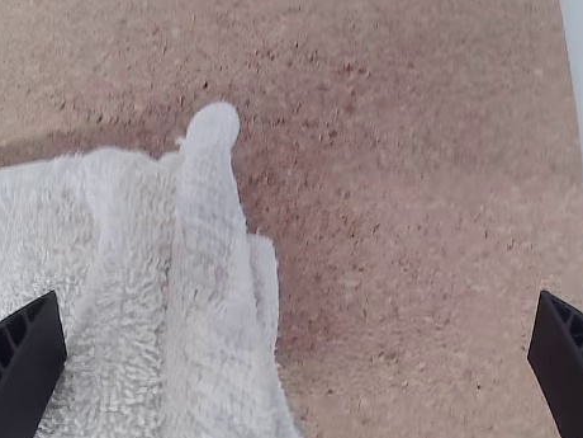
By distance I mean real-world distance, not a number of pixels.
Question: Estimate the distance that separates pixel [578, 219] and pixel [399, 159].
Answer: 47 mm

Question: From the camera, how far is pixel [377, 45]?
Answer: 169 mm

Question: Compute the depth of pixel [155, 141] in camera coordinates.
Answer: 169 mm

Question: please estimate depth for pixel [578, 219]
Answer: 158 mm

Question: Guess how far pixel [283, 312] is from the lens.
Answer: 160 mm

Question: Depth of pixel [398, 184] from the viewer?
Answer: 163 mm

